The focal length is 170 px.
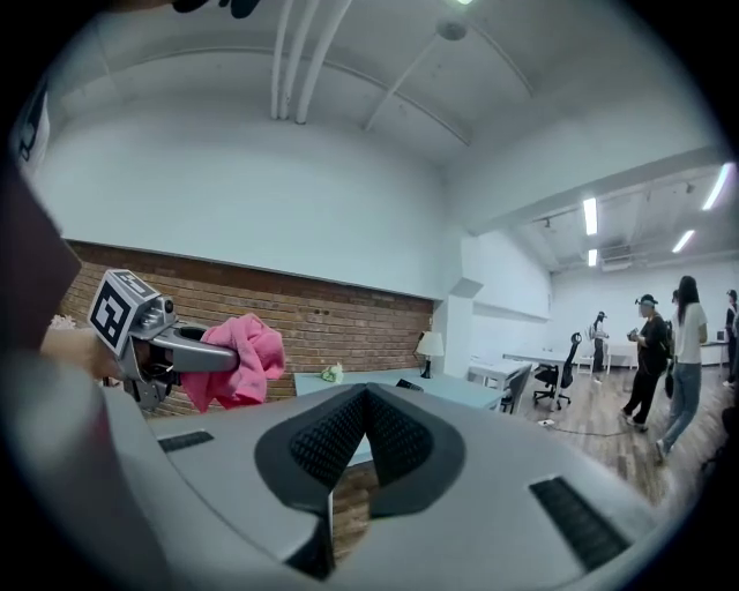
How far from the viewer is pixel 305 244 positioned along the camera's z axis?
3.474ft

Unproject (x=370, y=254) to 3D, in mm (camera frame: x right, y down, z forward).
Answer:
(-1, -294, 1269)

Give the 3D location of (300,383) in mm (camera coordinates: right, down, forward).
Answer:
(-406, 525, 912)

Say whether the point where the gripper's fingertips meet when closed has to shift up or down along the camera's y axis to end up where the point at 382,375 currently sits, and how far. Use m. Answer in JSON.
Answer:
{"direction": "down", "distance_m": 0.570}

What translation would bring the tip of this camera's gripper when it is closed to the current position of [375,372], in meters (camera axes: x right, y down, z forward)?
(0.051, 0.571, 1.210)

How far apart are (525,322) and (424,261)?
3.343 meters

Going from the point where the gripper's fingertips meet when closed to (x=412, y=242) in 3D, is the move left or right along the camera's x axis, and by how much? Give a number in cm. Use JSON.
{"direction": "right", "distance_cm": 38.2}

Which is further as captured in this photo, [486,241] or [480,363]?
[486,241]

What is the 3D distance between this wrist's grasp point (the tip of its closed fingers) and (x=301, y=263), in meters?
1.053

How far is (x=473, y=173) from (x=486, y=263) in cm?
115.2

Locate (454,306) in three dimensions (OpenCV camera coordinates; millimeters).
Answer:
(812, 120, 1582)

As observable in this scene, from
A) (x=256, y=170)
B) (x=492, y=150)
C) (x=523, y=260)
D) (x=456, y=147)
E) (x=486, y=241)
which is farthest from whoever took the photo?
(x=523, y=260)

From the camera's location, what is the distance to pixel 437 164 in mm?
1772

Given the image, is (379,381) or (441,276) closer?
(379,381)

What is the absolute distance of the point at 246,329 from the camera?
7.29 inches

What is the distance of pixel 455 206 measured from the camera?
1644mm

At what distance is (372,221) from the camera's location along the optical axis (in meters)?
1.301

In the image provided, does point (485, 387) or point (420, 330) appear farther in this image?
point (420, 330)

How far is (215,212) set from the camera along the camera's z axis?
80.8 cm

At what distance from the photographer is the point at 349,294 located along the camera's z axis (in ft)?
4.309

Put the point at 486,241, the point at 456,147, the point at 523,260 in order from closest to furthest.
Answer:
the point at 456,147, the point at 486,241, the point at 523,260

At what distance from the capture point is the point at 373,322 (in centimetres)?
139.1

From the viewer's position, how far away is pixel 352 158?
126.6cm

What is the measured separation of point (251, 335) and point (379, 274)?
1145 millimetres

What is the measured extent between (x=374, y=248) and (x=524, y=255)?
365.0 centimetres

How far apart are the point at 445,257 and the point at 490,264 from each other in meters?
1.028

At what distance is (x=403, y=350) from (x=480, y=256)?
1.244 metres
